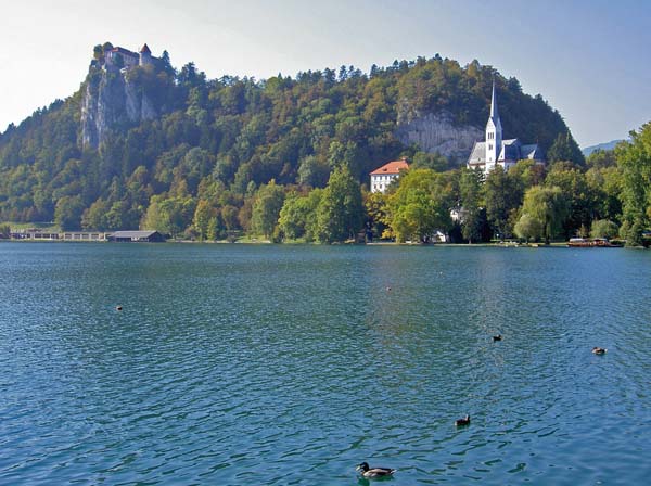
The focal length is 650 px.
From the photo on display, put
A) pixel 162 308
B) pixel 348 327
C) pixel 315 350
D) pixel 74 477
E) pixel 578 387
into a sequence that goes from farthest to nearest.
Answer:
1. pixel 162 308
2. pixel 348 327
3. pixel 315 350
4. pixel 578 387
5. pixel 74 477

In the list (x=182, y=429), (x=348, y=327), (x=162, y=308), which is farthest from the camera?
(x=162, y=308)

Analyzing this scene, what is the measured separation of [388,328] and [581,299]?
64.3 feet

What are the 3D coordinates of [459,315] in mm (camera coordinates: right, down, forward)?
(8638, 4651, 41594)

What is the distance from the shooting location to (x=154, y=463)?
664 inches

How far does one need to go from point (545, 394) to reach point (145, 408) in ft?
45.8

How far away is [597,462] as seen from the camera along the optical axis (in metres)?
16.9

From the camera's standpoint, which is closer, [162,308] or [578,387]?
[578,387]

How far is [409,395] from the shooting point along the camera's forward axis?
22984 mm

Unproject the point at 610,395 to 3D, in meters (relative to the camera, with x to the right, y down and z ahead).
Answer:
(10.10, 5.41, 22.89)

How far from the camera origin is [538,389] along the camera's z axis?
77.8 ft

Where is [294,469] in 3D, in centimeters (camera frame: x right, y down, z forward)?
(-79, 578, 1650)

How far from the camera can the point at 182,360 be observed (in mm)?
28453

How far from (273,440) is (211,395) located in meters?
5.21

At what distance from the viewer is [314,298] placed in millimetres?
50562

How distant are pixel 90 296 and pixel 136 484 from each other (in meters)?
40.6

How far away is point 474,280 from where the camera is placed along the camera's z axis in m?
63.8

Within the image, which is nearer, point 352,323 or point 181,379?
point 181,379

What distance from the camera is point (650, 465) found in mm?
16672

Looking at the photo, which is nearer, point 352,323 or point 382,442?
point 382,442

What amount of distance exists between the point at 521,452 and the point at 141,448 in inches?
412

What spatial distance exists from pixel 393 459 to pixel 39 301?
41.2 meters

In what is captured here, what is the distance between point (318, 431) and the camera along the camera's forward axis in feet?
63.5
